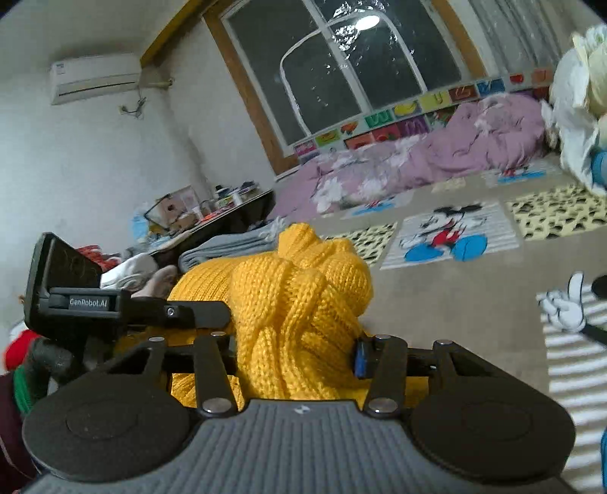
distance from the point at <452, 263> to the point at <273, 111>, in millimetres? 1728 millimetres
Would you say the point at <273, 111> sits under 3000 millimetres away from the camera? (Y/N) Y
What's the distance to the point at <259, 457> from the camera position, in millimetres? 42 millimetres
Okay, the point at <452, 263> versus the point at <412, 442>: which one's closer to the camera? The point at <412, 442>
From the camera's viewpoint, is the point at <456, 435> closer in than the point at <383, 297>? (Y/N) Y
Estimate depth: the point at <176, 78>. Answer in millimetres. 1942 millimetres
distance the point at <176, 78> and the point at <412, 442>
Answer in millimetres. 2702 millimetres
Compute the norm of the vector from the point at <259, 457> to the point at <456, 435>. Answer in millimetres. 39 millimetres
